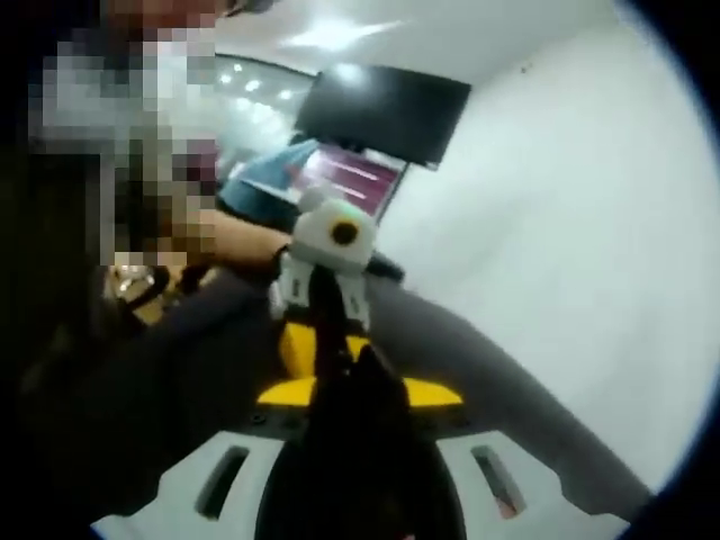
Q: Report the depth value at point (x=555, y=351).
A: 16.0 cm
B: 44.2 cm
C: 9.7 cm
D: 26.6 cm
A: B
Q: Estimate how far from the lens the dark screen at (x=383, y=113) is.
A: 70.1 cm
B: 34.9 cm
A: A
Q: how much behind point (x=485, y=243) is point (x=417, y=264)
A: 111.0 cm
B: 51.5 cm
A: B
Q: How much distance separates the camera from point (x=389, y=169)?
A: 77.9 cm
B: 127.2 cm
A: A
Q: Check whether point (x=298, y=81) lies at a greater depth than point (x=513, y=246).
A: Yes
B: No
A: A
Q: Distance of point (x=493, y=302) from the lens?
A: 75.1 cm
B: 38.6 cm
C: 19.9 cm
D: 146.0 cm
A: A
